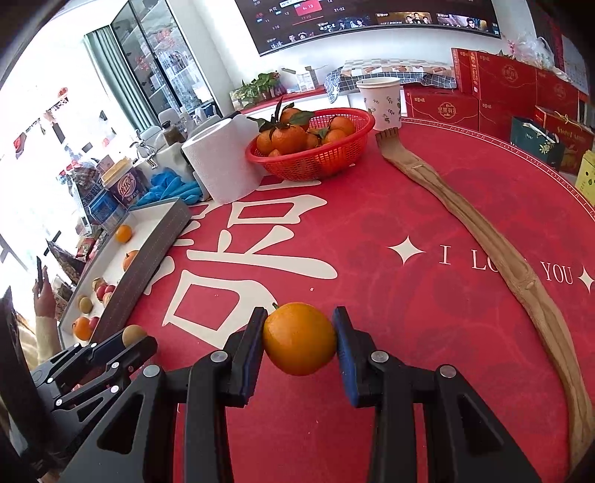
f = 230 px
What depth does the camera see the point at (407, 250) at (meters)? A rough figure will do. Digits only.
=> 0.16
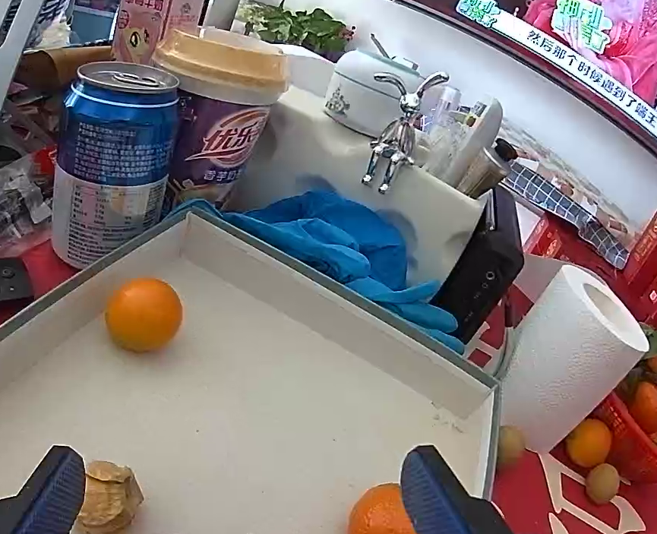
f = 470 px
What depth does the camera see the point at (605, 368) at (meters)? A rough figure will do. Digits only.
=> 0.24
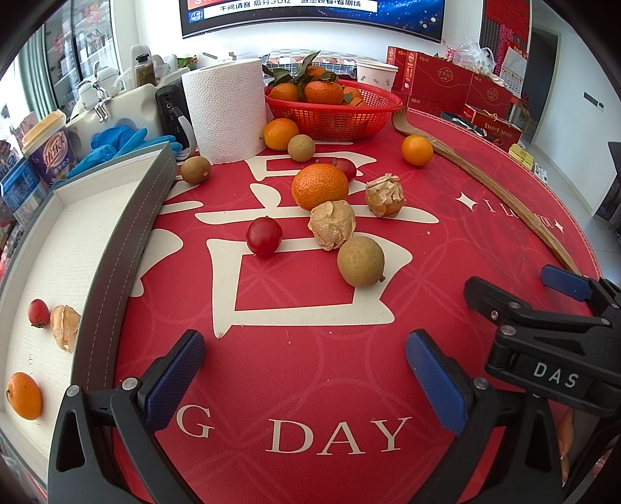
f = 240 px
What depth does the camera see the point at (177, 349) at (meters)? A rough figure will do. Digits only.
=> 0.08
